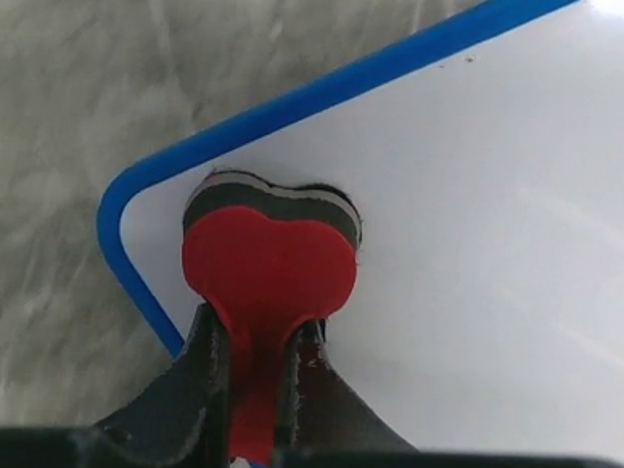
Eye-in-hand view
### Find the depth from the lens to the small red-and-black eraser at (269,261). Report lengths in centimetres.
Around 12.1 centimetres.

